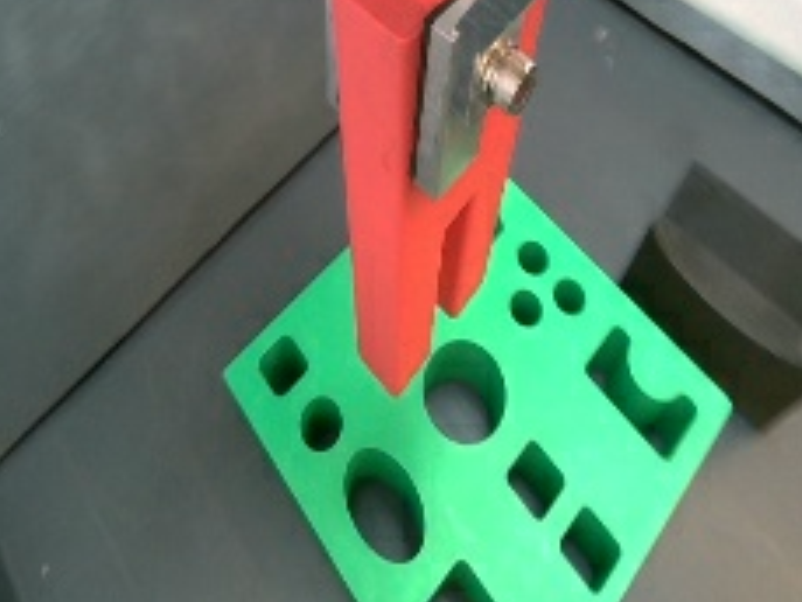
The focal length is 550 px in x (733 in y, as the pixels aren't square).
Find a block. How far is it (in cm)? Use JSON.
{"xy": [488, 449], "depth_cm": 33.1}
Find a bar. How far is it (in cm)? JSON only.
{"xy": [401, 148], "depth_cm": 13.7}
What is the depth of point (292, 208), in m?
0.472
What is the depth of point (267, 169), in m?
0.469
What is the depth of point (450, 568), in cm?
30.4
